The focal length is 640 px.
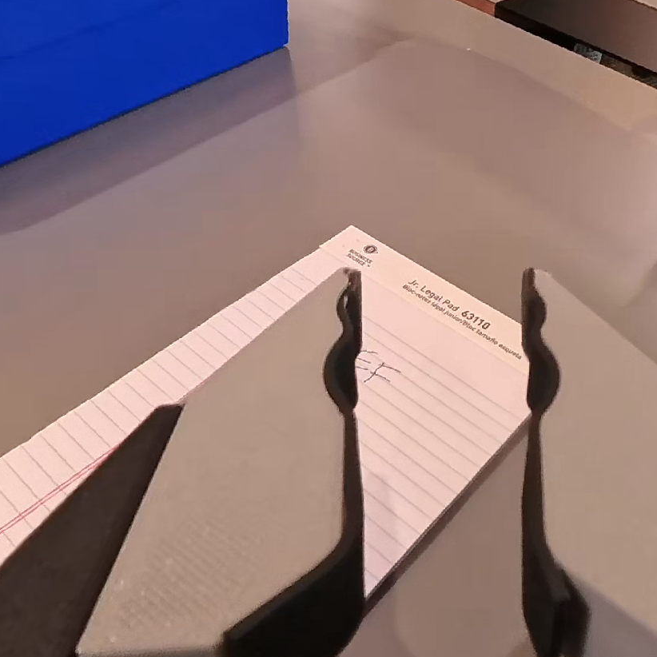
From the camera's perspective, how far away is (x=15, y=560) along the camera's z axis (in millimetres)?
78

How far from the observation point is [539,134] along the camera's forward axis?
0.365 m

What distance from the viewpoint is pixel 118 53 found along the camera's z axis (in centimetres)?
37.9

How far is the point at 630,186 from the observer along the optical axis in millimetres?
325

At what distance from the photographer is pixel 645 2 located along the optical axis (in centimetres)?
48.7

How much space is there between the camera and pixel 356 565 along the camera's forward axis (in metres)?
0.077

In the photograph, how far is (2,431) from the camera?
25.5 centimetres

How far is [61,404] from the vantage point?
261 mm

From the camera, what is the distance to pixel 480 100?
1.303 ft
